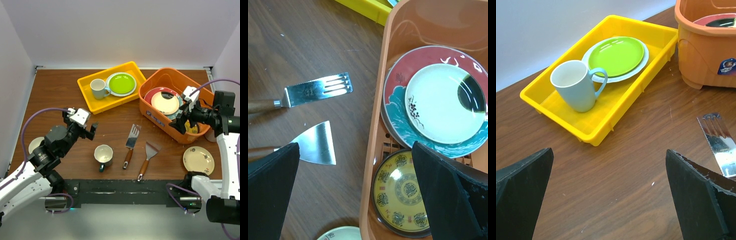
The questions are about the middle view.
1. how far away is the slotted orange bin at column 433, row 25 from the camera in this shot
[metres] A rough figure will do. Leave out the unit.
0.34
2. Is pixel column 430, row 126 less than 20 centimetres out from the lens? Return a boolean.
false
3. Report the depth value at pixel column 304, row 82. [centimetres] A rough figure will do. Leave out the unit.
41
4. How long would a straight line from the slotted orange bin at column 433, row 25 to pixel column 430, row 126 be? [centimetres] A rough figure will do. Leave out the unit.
17
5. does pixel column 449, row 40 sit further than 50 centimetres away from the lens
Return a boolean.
false
